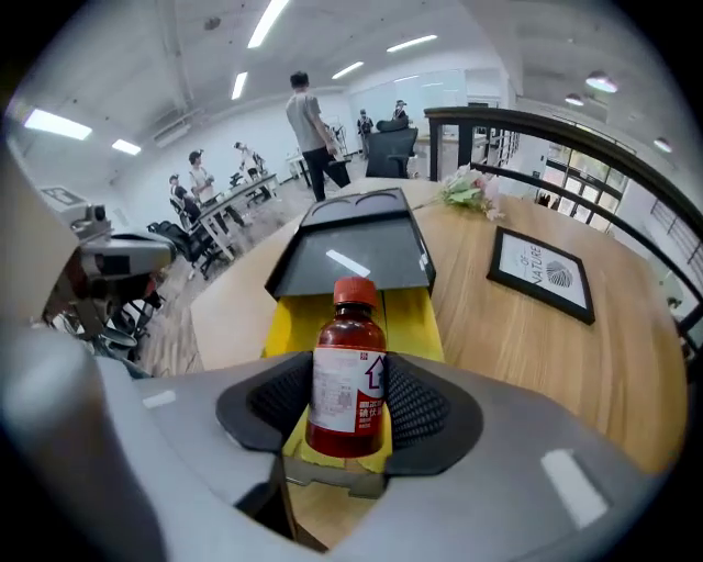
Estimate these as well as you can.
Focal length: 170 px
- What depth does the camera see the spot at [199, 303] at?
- About 349 mm.
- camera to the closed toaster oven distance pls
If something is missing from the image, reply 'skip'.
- skip
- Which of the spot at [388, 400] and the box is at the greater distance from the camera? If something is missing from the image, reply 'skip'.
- The box.
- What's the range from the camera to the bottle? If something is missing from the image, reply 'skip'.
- About 84 mm.
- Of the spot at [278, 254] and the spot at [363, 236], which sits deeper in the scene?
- The spot at [278, 254].
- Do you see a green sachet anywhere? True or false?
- False.
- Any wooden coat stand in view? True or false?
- False.
